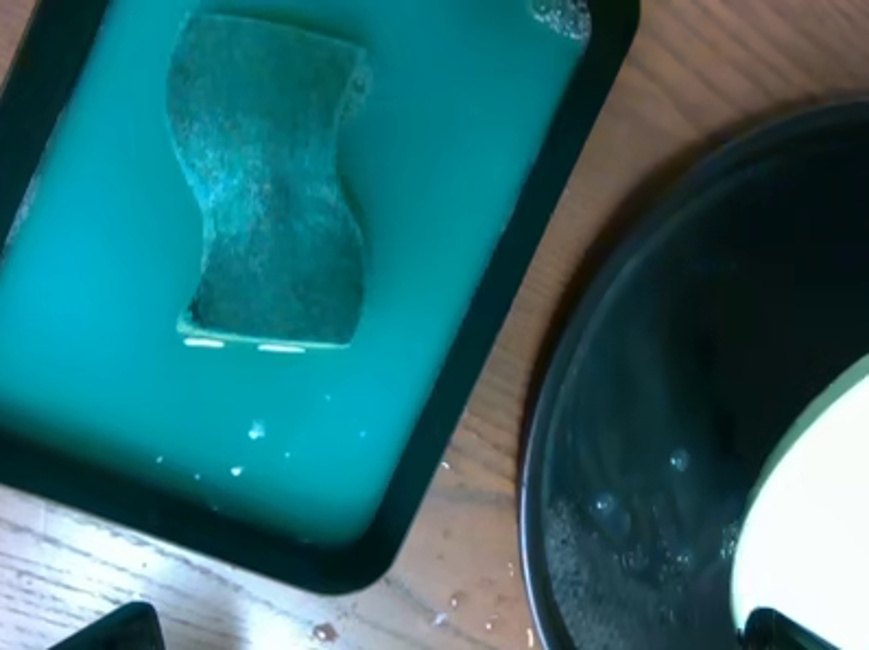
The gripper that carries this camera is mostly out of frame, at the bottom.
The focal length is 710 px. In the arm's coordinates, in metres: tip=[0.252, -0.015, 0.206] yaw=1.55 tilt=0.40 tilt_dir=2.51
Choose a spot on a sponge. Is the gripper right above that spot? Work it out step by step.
Sponge: pixel (267, 186)
Going straight down, the gripper lands at: (329, 409)
Gap right in the image ~ -0.023 m
Gap up in the image ~ 0.088 m
Image right, in the arm's axes = (cos(yaw), sin(yaw)) = (cos(1.55), sin(1.55)) = (0.021, 1.000)
Image up, in the arm's axes = (-sin(yaw), cos(yaw)) = (-1.000, 0.021)
Move = gap right * image right + gap up * image up = -0.023 * (0.021, 1.000) + 0.088 * (-1.000, 0.021) = (-0.088, -0.021) m
New position = tip + move = (0.252, -0.015) + (-0.088, -0.021) = (0.164, -0.036) m
Length of the move = sqrt((-0.088)**2 + (-0.021)**2) = 0.090 m
Lined up (within 0.02 m)? 0.090 >= 0.02, so no
